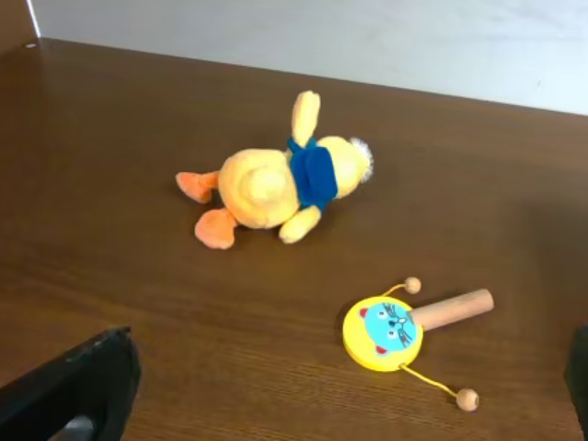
Query: For 'the gripper does not have the wooden handle on its ___ side' to be inaccurate in the camera view, which word goes in the blank, right or left?
Result: right
Query: Sweeping sideways from the photo's centre, which direction gets you to the wooden handle before you hit the edge, left or right?
Result: right
Query: Which side should I shove the yellow cat-face rattle drum from, right or left, so it slides out of the frame across the more distant side edge?
Result: right
